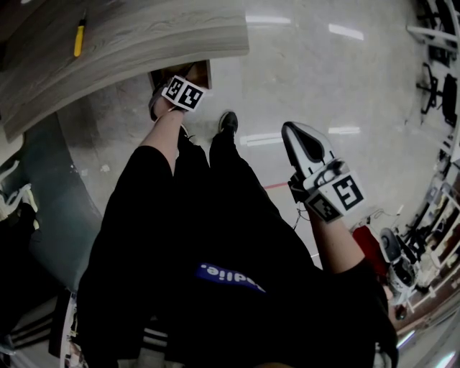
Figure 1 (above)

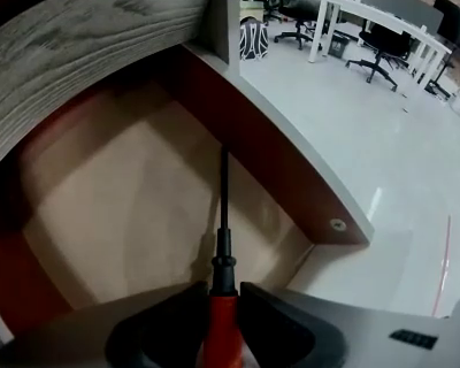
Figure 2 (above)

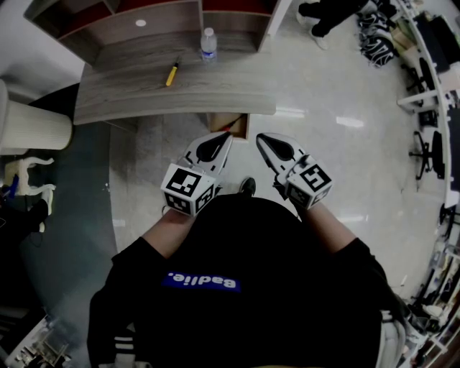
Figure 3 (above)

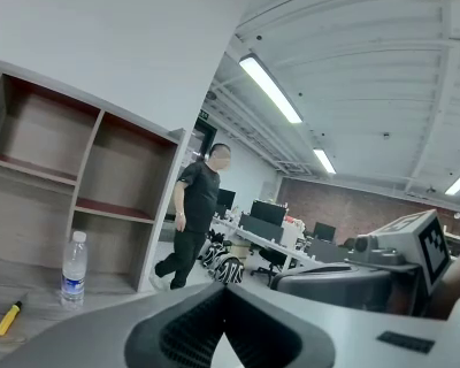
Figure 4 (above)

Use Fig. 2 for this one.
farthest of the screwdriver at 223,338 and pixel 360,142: pixel 360,142
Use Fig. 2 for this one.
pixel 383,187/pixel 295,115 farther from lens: pixel 295,115
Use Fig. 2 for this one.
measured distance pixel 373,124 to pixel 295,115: 67.1 centimetres
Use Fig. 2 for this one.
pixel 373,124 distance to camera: 110.2 centimetres
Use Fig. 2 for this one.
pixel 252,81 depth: 137.4 centimetres
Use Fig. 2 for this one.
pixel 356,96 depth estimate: 132.4 centimetres
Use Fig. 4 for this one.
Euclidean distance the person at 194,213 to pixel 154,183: 91.5 centimetres
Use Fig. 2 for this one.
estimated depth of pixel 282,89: 130.1 centimetres
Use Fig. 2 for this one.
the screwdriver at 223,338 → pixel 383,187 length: 113.5 centimetres
